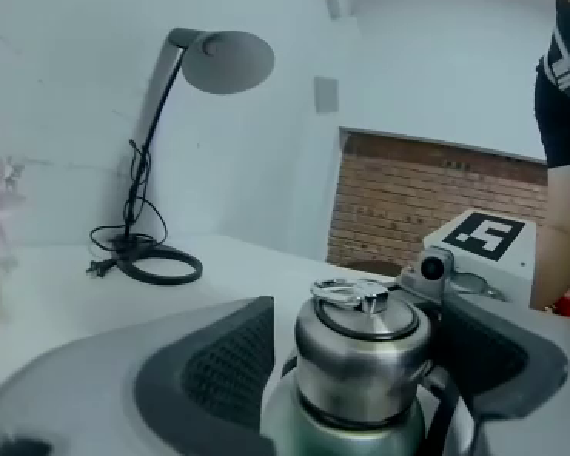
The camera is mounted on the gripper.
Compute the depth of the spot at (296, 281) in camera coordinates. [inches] about 20.7 inches
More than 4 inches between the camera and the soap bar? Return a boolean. not in view
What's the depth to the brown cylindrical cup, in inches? not in view
